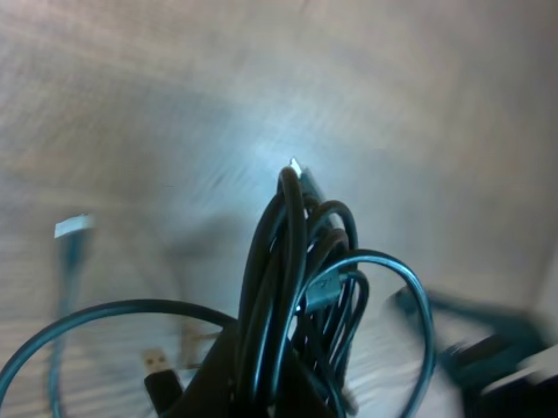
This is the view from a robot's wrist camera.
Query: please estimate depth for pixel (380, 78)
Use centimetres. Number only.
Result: 28.3
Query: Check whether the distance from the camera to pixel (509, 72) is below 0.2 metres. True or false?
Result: false
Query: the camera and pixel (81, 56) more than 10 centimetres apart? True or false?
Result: true
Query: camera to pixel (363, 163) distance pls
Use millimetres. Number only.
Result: 297
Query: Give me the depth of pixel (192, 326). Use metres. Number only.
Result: 0.230
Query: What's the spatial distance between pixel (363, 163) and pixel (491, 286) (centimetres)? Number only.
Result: 39.7
